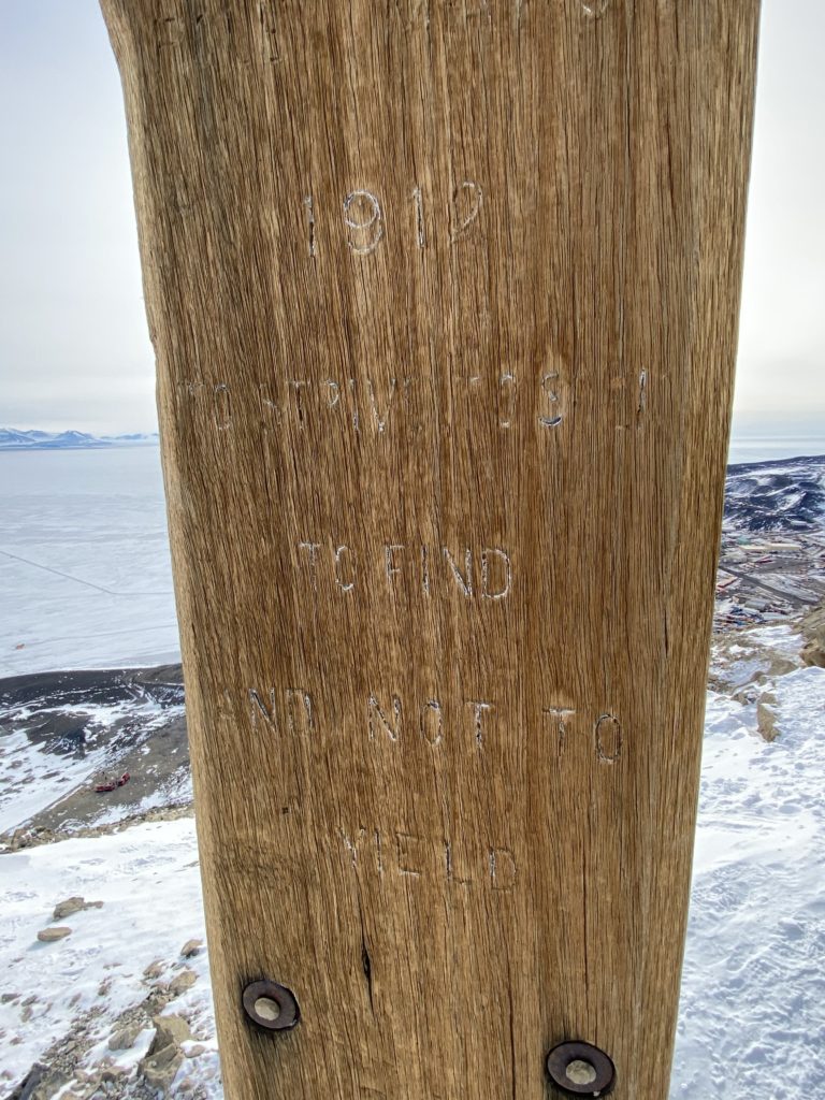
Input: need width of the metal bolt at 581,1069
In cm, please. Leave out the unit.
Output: 3.7
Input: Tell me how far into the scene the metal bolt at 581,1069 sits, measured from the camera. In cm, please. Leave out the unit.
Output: 40.7
